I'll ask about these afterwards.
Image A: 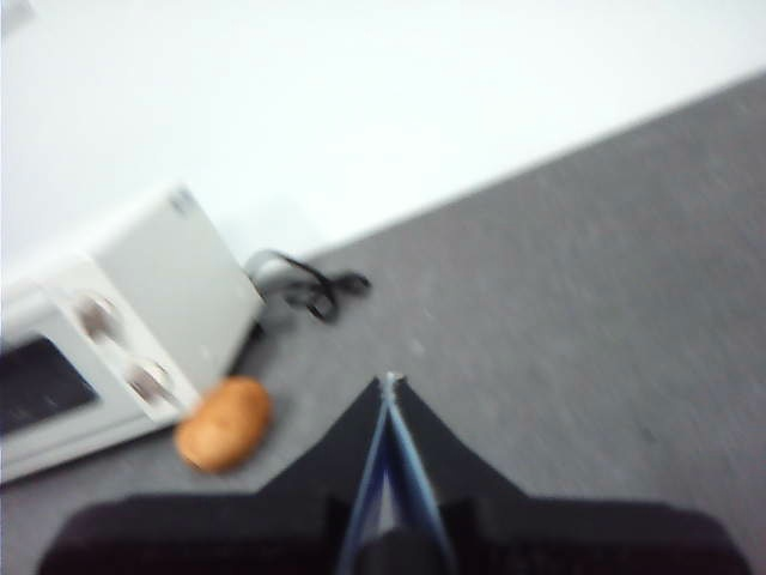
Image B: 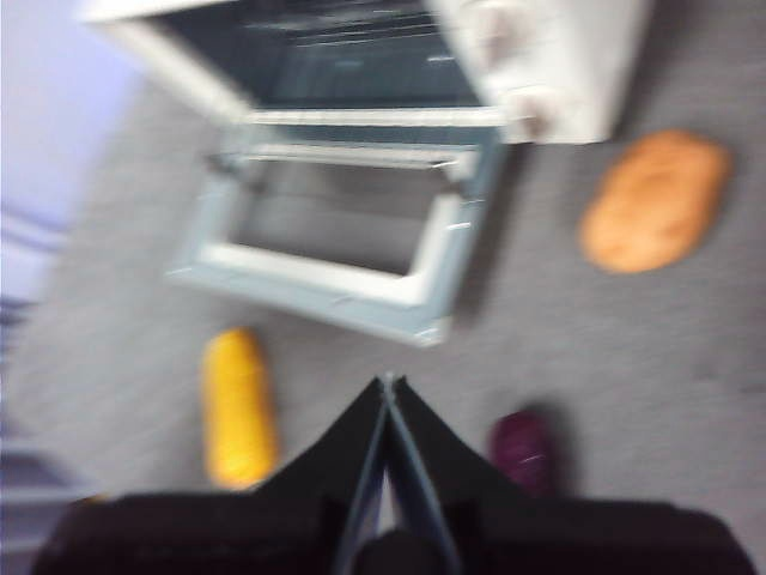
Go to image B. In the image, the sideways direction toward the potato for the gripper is right.
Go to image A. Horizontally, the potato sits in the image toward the left.
